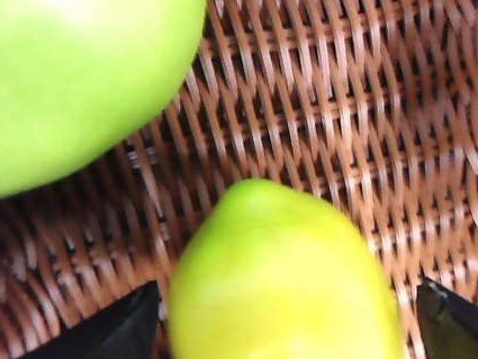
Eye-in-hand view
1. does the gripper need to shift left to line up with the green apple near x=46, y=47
Yes
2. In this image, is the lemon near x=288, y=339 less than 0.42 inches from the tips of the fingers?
No
